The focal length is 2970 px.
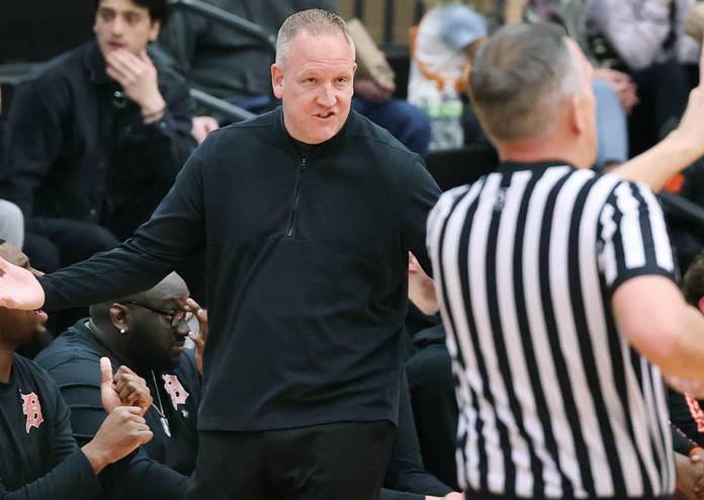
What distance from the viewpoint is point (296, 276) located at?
6.73 m

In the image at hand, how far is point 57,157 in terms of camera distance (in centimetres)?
1212

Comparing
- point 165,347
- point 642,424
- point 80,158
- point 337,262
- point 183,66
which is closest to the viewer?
point 642,424

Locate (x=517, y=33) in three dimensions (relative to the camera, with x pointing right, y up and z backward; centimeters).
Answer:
(30, 39, -532)

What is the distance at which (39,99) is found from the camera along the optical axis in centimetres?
1201

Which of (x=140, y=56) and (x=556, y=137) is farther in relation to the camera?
(x=140, y=56)

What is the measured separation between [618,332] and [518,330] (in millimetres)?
220

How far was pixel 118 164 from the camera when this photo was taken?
12.2 m

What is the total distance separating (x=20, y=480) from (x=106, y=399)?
1.27 ft

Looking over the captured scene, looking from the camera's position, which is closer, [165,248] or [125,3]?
[165,248]

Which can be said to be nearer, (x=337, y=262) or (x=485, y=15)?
(x=337, y=262)

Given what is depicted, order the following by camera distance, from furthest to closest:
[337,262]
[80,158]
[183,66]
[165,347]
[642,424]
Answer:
1. [183,66]
2. [80,158]
3. [165,347]
4. [337,262]
5. [642,424]

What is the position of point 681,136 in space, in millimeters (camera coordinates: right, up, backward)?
(630, 218, -5672)

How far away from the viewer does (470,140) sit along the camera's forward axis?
16377mm

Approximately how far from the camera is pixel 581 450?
520cm

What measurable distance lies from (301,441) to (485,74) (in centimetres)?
162

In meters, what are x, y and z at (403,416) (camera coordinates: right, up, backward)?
(0.15, -0.49, -8.71)

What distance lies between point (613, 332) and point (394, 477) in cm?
393

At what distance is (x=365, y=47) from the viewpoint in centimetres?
1498

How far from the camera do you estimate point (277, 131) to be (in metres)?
7.06

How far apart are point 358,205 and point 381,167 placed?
0.43 ft

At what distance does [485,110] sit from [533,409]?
1.78 ft

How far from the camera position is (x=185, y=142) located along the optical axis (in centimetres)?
1234
